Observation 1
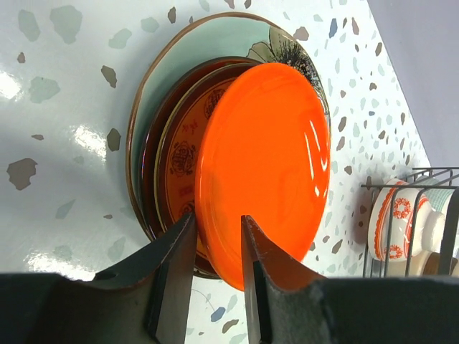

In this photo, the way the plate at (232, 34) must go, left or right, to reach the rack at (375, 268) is right.
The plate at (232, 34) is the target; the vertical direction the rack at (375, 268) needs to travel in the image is up.
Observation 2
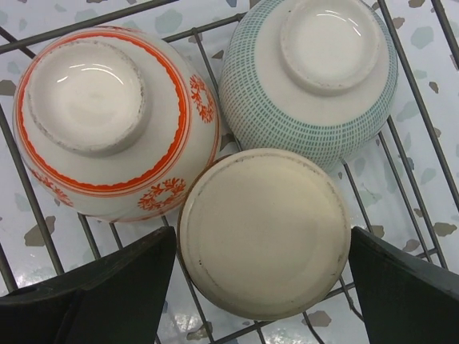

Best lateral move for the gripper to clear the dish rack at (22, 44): right.
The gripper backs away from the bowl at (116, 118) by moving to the right.
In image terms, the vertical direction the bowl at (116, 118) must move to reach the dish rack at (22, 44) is up.
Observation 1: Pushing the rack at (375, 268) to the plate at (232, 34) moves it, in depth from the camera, closer
